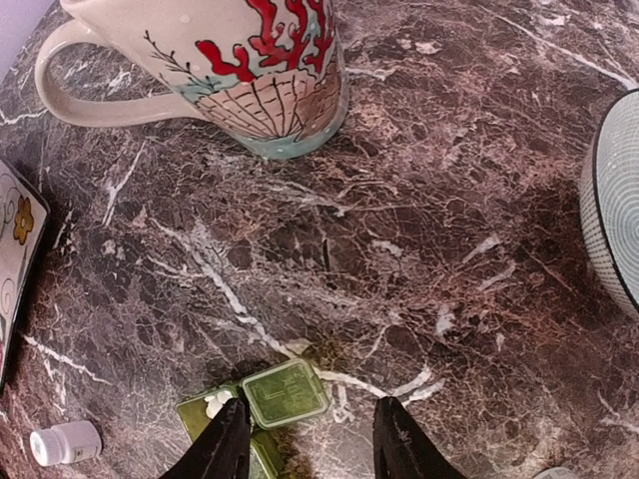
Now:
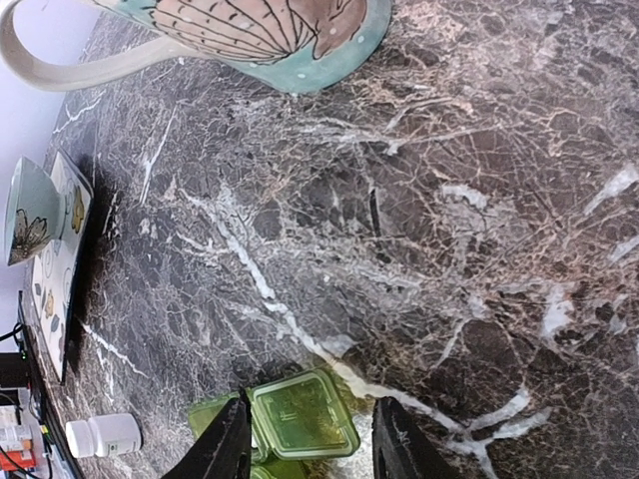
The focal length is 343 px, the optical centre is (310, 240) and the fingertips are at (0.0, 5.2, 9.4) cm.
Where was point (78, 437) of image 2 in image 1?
[47, 445]
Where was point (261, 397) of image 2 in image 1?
[248, 385]
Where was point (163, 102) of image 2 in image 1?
[129, 133]
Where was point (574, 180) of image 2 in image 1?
[458, 242]
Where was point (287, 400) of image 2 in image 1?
[272, 383]
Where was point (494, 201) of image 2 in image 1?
[406, 252]
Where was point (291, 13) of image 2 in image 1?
[293, 115]
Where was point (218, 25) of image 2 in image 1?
[244, 115]
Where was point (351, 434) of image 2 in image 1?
[324, 399]
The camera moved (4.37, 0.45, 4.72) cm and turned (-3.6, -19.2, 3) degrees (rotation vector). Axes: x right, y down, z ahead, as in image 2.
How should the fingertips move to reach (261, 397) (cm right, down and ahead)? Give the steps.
Match in image 1: (248, 385)
Lens distortion: large, but it mostly cancels out here
With the camera's turn undone = (248, 385) rotated by (3.6, 19.2, -3) degrees = (371, 360)
Disparity in x = 371 - 261 = 110 px
Pixels from centre = 371 - 310 = 61 px
Depth = (focal length * move right - pixels from centre * move ahead) / disparity = (343 * 4.37 - 61 * 4.72) / 110 = (1498.91 - 287.92) / 110 = 1210.99 / 110 = 11.0 cm
Right of the camera ~ -1.7 cm
Down from the camera ~ 5.5 cm
Offset = (right, down, depth) - fingertips = (-1.7, 5.5, 11.0) - (0.0, 5.2, 9.4) = (-1.7, 0.3, 1.6) cm
Between the fingers? maybe
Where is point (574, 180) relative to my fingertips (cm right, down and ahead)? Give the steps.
Match in image 1: (458, 242)
Lens distortion: too large to triangulate
Depth ~ 8.0 cm
Right of the camera ~ 7.9 cm
Down from the camera ~ -1.8 cm
Offset = (right, down, depth) - fingertips = (7.9, -1.8, 8.0) - (0.0, 5.2, 9.4) = (7.9, -7.0, -1.4) cm
Between the fingers? no
